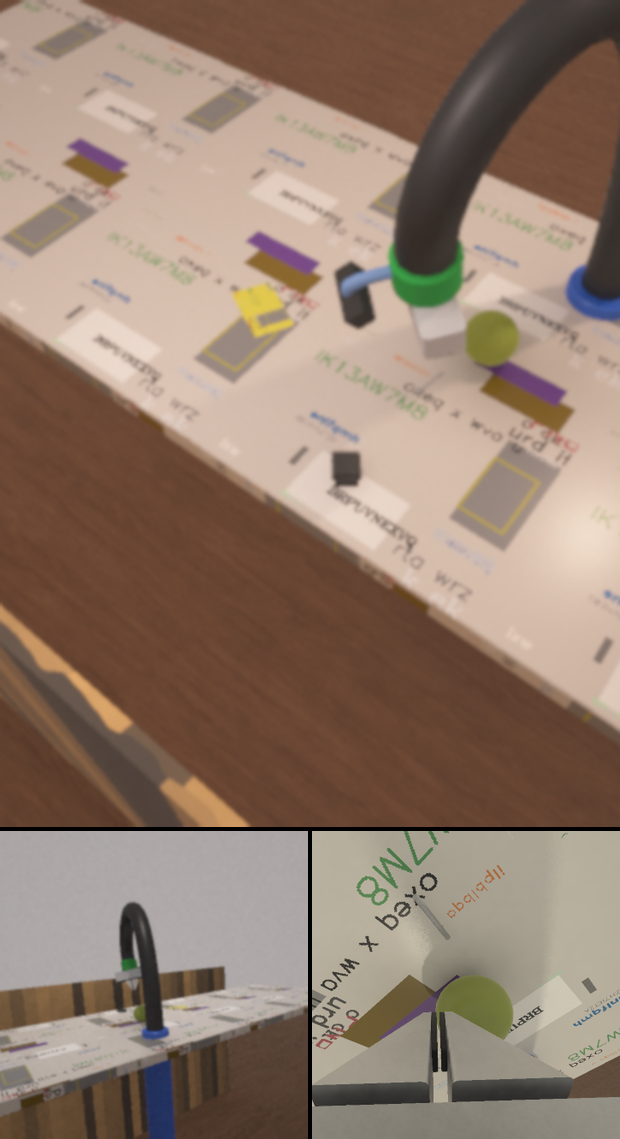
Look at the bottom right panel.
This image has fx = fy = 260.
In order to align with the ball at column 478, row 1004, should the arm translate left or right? right
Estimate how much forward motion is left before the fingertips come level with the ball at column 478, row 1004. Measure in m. 0.083 m
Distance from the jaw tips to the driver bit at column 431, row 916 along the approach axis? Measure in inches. 4.5 in
